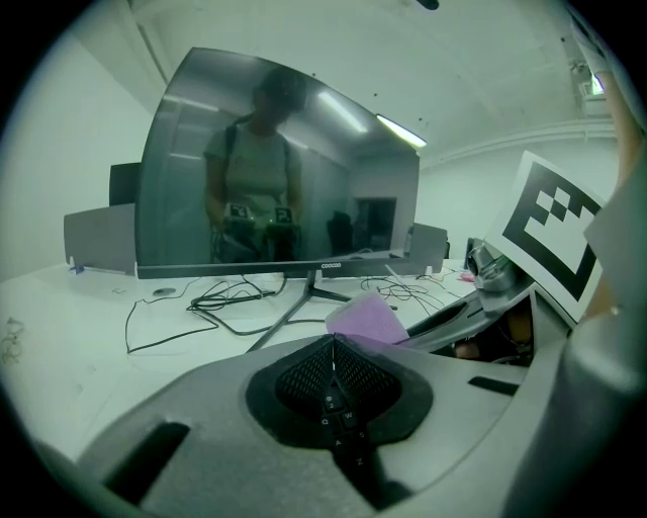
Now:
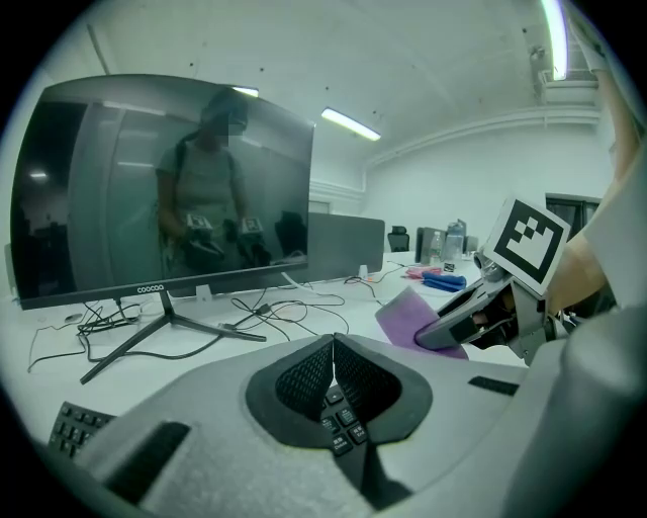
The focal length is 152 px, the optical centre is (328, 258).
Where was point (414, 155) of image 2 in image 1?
[460, 163]
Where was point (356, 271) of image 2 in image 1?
[423, 271]
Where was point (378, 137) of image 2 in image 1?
[424, 143]
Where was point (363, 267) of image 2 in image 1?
[429, 268]
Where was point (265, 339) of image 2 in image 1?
[397, 308]
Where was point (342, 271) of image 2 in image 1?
[415, 269]
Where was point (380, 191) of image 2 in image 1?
[424, 197]
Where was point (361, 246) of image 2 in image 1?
[430, 250]
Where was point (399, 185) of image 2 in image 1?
[444, 193]
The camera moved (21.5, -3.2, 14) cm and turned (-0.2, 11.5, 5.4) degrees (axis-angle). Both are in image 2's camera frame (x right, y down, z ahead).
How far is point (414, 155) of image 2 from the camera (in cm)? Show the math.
Same point in image 1: (460, 163)
Lens distortion: too large to triangulate
Depth ≈ 255.8 cm
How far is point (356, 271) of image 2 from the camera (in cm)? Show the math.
Same point in image 1: (423, 271)
Lens distortion: too large to triangulate
Depth ≈ 61.1 cm
